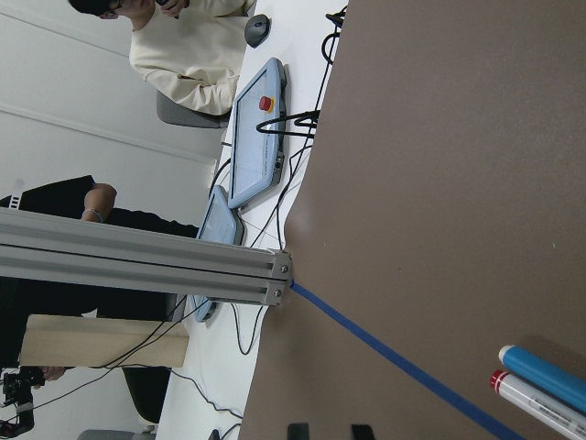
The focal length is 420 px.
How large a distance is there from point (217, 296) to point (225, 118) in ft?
4.475

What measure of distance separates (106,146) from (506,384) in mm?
2341

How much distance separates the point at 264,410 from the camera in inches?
21.57

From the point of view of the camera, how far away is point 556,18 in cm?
29.6

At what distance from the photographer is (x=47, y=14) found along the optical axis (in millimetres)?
2032

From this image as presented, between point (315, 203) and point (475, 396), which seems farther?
point (315, 203)

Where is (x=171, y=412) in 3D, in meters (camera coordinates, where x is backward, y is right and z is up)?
(-1.210, -0.349, -0.555)

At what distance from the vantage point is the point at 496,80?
0.331 metres

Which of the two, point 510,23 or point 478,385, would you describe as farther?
point 510,23

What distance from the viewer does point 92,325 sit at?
111.5 centimetres

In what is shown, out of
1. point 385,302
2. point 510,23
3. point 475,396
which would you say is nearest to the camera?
point 475,396

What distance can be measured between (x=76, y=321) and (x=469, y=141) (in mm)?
1097

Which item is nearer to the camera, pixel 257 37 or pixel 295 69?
pixel 295 69

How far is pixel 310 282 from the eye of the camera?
0.507 m

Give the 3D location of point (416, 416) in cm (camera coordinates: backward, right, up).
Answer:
(-34.0, 9.9, -15.9)

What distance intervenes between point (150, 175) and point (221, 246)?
6.672ft

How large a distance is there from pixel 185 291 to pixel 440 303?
28.9 cm

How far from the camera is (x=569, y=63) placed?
0.283 metres

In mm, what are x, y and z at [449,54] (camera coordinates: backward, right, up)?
(-380, 140, 147)

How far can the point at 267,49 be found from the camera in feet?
3.476

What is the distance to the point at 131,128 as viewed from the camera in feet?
7.542

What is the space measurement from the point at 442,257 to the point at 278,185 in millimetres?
554

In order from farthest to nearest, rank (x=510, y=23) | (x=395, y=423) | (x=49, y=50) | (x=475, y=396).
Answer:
(x=49, y=50), (x=395, y=423), (x=510, y=23), (x=475, y=396)
